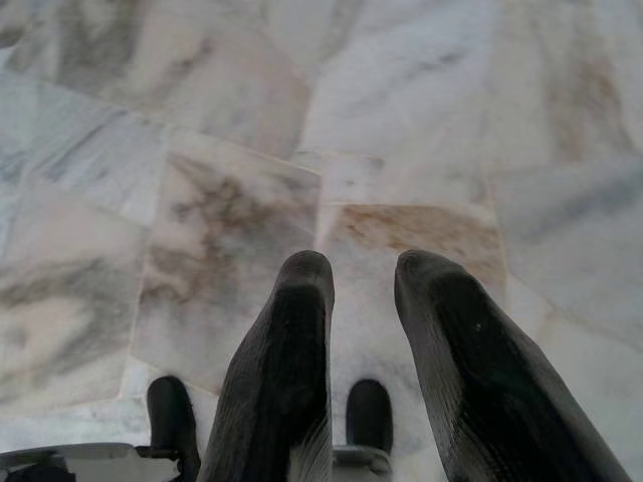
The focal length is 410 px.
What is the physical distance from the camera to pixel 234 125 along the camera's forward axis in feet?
2.687

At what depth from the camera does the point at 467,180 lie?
0.713 meters

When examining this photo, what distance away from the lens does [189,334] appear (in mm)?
717

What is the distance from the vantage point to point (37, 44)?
942 millimetres

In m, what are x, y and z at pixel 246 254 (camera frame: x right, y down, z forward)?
(-0.137, 0.028, 0.737)

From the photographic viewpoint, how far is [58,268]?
795 millimetres

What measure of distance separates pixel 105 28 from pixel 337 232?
2.410 ft

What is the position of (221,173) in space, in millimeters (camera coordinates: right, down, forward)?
(-196, -129, 789)

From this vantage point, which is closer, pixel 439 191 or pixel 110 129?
pixel 439 191

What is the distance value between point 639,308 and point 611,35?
55.1 centimetres

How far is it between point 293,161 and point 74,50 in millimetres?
608

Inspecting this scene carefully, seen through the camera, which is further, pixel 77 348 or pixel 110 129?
pixel 110 129

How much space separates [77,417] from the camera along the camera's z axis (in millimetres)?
716

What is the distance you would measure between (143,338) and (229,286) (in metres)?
0.183

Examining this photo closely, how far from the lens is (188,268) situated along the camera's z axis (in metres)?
0.748

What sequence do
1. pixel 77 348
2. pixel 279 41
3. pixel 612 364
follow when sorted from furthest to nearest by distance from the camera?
1. pixel 279 41
2. pixel 77 348
3. pixel 612 364

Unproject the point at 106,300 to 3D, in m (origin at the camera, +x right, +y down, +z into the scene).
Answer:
(-0.405, 0.115, 0.758)

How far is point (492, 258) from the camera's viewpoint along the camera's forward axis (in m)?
0.677

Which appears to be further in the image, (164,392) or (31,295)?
(31,295)

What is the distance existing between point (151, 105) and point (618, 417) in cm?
101.4

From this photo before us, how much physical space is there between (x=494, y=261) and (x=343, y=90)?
434mm

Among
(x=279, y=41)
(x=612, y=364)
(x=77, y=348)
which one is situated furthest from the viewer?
(x=279, y=41)

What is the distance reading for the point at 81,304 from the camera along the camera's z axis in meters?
0.765
